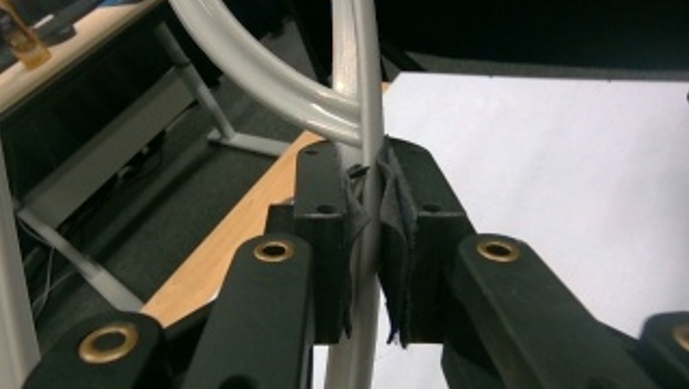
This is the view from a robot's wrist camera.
Query: Estimate the camera's range to pixel (592, 189).
A: 33 in B: 68 in C: 8 in D: 16 in
Result: D
Query: Estimate the camera's range to pixel (368, 173).
A: 2 in B: 4 in
Result: B
Query: Estimate the camera's range to pixel (314, 98).
A: 6 in B: 4 in
Result: B
Query: Estimate the camera's range to pixel (299, 91). I need it in inches. No need to be exact.
Result: 4 in
Query: Estimate the camera's range to pixel (428, 361).
A: 14 in B: 21 in C: 9 in D: 6 in
Result: A
Query: Estimate the camera's range to pixel (163, 182).
A: 79 in B: 35 in C: 23 in D: 52 in
Result: A
Query: From this vantage point, how far off is pixel (344, 307) (inches)? No need to be exact.
Result: 3 in
